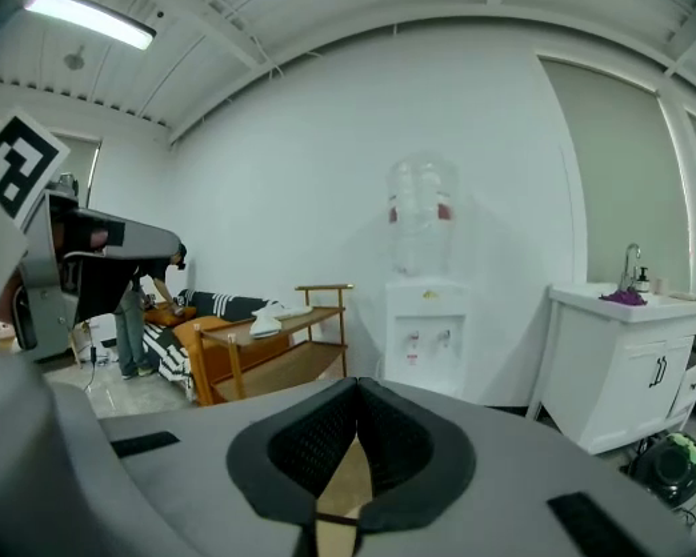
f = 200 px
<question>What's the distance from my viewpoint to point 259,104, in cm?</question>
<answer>about 143.3 cm</answer>
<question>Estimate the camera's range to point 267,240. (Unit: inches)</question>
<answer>about 55.8 in</answer>
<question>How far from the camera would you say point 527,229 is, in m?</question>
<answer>about 0.776 m</answer>
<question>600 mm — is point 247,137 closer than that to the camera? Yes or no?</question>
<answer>no</answer>
